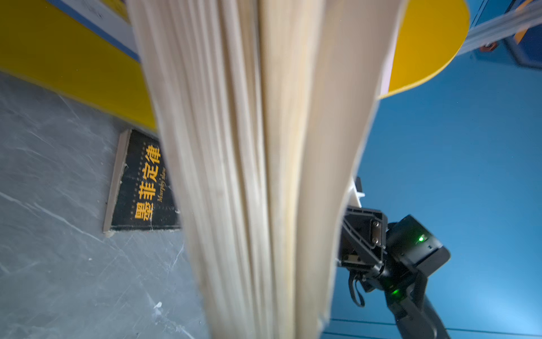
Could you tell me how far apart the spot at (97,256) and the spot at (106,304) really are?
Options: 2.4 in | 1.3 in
2.4 in

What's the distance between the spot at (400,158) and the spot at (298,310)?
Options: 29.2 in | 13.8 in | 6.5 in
29.2 in

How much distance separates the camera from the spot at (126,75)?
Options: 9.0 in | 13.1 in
13.1 in

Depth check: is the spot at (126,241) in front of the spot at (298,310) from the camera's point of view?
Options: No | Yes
No

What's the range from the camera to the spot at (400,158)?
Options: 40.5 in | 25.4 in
25.4 in

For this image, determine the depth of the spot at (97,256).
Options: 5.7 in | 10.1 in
10.1 in

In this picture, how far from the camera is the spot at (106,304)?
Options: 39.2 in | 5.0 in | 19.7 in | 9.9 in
9.9 in

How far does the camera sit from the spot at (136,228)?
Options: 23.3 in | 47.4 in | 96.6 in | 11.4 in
11.4 in

